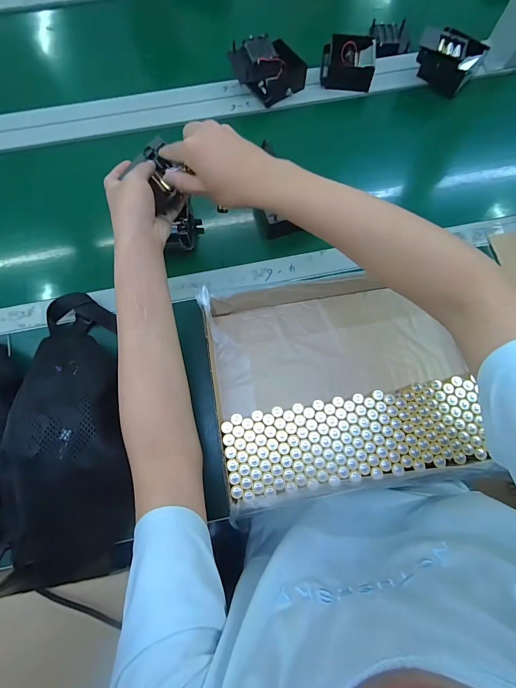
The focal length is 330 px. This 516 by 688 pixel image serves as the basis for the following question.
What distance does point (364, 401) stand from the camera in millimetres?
393

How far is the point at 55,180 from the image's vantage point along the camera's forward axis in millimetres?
1018

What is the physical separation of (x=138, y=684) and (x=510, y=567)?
26.0cm

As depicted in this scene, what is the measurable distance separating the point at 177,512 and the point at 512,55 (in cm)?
92.1

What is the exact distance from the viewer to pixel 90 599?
1.219 feet

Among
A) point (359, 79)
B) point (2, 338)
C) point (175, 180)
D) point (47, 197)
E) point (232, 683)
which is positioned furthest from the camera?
point (47, 197)

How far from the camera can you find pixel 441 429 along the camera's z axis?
0.384m

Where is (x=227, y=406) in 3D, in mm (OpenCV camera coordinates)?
(-41, 84, 434)

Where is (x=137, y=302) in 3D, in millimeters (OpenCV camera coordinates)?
(-137, -47, 371)

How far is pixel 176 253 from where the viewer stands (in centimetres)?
50.8

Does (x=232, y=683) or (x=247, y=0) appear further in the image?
(x=247, y=0)

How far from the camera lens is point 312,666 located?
8.35 inches

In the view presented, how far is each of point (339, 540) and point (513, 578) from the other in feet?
0.668

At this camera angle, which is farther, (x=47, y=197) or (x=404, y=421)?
(x=47, y=197)

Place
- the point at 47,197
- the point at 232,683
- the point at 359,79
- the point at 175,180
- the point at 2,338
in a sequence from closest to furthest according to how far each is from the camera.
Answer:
the point at 232,683, the point at 175,180, the point at 2,338, the point at 359,79, the point at 47,197

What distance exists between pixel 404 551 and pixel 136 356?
0.339 metres

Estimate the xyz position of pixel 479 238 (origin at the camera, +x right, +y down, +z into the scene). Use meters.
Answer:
(0.349, -0.166, 0.517)

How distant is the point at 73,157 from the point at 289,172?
967 mm

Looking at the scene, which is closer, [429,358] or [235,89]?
[429,358]

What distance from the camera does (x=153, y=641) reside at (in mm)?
230

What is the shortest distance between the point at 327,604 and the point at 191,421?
8.84 inches

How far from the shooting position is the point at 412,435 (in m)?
0.383

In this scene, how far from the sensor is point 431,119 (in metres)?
0.696
